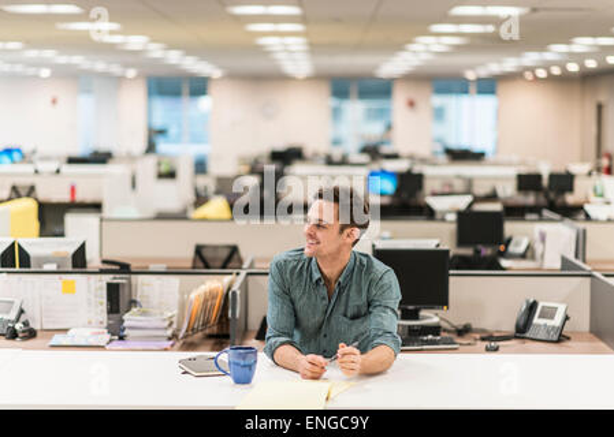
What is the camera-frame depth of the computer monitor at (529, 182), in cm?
1200.0
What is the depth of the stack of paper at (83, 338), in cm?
424.2
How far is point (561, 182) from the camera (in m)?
12.086
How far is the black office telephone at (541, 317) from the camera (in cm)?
441.8
